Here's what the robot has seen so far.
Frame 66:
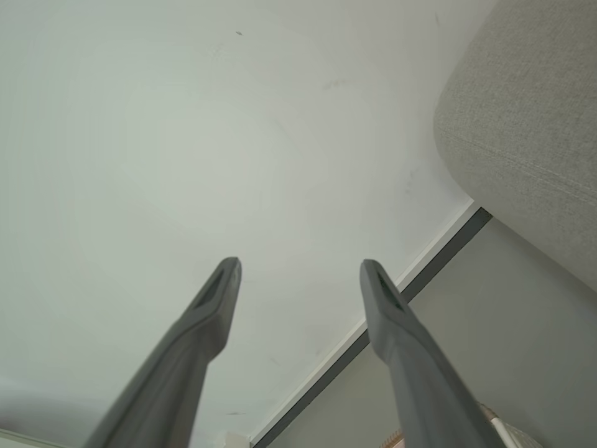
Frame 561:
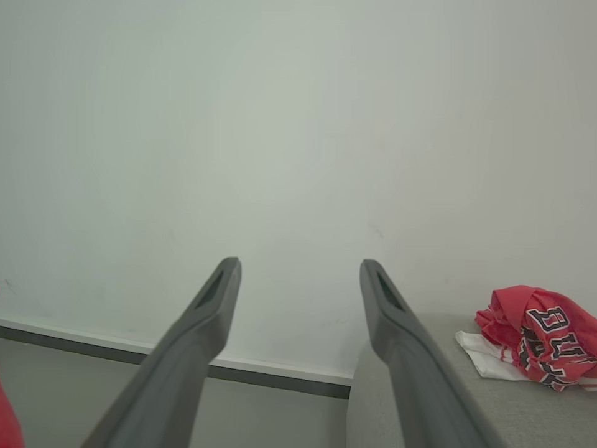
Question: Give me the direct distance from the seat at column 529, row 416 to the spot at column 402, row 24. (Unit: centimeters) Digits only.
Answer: 58.1

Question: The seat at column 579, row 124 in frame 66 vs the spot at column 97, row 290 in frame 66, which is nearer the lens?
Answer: seat at column 579, row 124 in frame 66

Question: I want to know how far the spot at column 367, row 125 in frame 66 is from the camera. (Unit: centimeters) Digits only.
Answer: 54.4

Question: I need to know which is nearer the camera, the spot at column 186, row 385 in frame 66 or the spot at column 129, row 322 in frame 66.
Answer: spot at column 186, row 385 in frame 66

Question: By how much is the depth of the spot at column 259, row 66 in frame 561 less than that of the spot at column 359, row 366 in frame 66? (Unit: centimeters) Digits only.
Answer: 21.6

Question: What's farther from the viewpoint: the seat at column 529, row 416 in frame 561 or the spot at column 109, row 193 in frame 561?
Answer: spot at column 109, row 193 in frame 561

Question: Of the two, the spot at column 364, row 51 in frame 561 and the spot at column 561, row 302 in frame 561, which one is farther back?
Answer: spot at column 364, row 51 in frame 561

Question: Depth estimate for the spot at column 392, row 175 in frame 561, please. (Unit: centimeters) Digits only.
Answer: 57.6

